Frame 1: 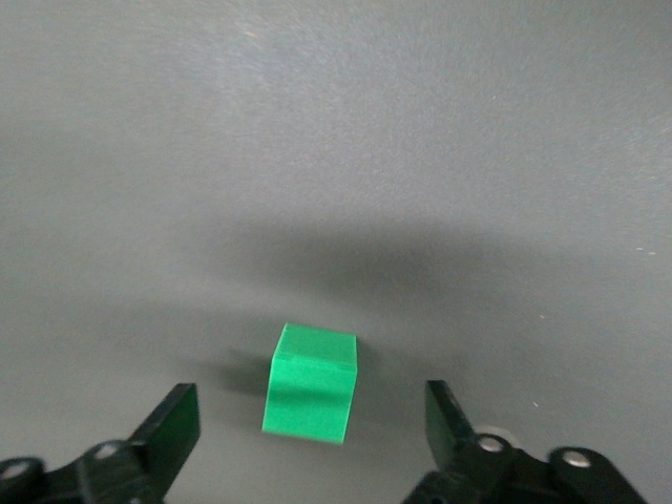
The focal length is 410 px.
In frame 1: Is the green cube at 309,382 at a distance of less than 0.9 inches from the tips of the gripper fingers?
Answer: yep
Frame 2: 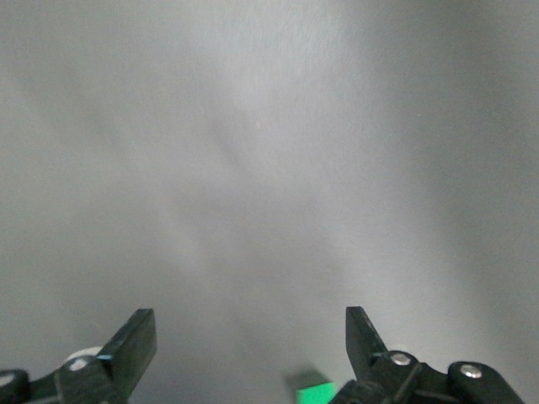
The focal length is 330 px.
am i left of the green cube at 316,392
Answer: yep
